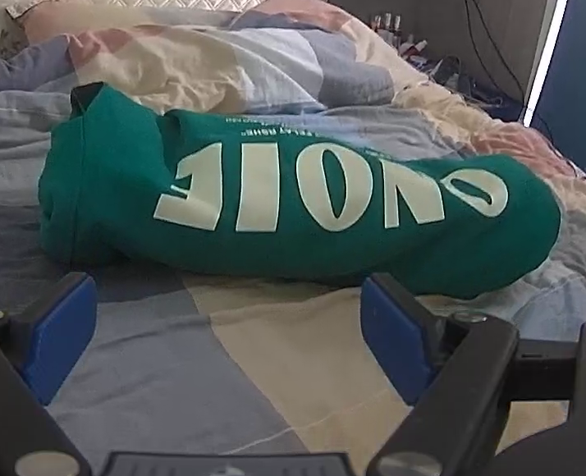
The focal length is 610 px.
Is the surface at column 138, row 72 more remote from the camera than the surface at column 469, row 355?
Yes

Distance from camera: which is greater, the surface at column 143, row 93 or the surface at column 444, row 289? Use a full sentence.
Given the surface at column 143, row 93 and the surface at column 444, row 289, the farther one from the lens is the surface at column 143, row 93.

Compute the depth of the surface at column 390, row 162 in camera coordinates. Use centimeters. Use a full sentence.
The camera sees the surface at column 390, row 162 at a depth of 59.6 cm.

what is distance of the surface at column 582, row 11 to the camera
Use centimeters. Use a full sentence.
In this image, the depth of the surface at column 582, row 11 is roughly 139.4 cm.

depth of the surface at column 225, row 166
Use centimeters. Use a full sentence.
From the viewpoint of this photo, the surface at column 225, row 166 is 56.3 cm away.

Q: distance between the surface at column 390, row 162 and the surface at column 582, row 11? Use centimeters. Use a full sentence.
Measured point to point, the surface at column 390, row 162 and the surface at column 582, row 11 are 114.5 cm apart.

